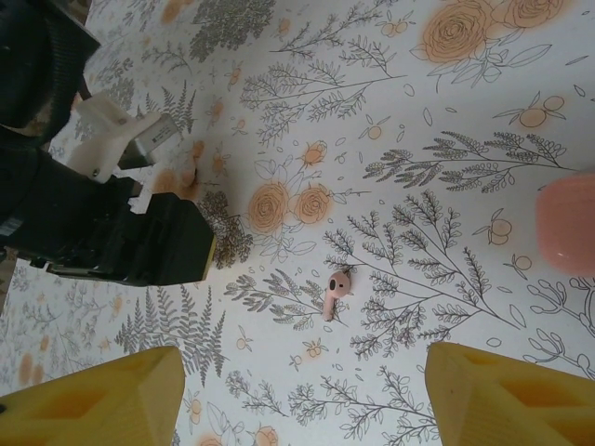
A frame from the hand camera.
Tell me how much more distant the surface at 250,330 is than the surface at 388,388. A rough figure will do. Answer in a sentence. The surface at 250,330 sits 7 centimetres further back.
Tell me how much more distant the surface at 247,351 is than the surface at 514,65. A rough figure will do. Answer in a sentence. The surface at 247,351 sits 7 centimetres further back.
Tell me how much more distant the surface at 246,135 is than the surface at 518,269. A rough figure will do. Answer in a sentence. The surface at 246,135 sits 14 centimetres further back.
